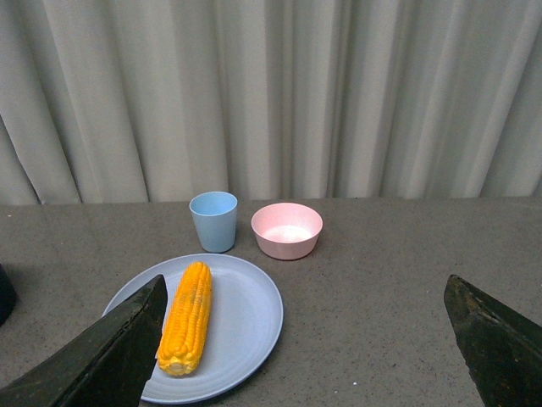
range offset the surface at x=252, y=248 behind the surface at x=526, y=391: 510 mm
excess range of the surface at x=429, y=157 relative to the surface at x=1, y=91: 113 mm
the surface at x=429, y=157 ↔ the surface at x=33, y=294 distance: 743 mm
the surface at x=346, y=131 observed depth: 692 mm
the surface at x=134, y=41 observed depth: 573 mm
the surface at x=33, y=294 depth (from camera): 491 mm
